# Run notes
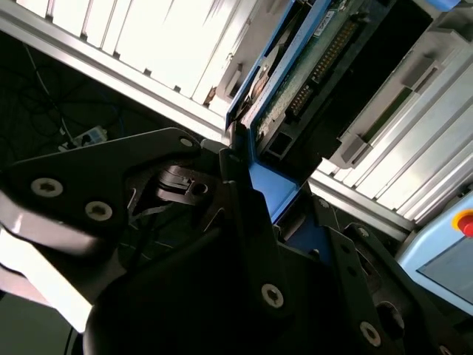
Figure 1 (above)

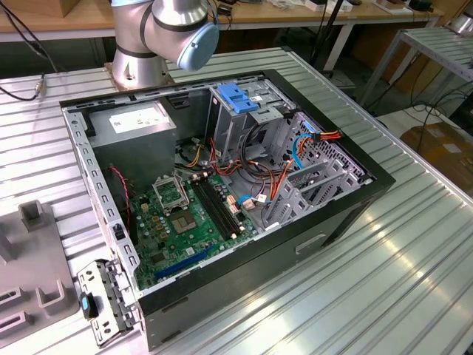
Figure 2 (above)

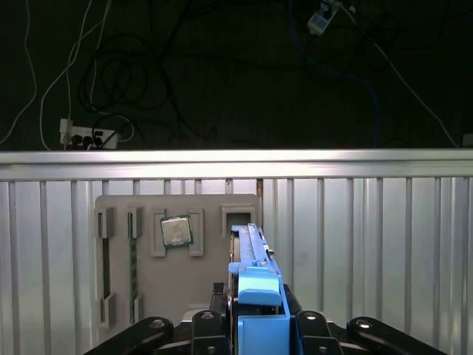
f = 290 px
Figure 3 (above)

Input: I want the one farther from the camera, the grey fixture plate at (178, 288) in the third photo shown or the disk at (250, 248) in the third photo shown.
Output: the grey fixture plate
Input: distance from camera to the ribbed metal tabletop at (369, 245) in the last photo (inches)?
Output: 15 inches
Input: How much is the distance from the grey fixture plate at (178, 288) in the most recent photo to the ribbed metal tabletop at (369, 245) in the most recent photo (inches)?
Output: 10 inches
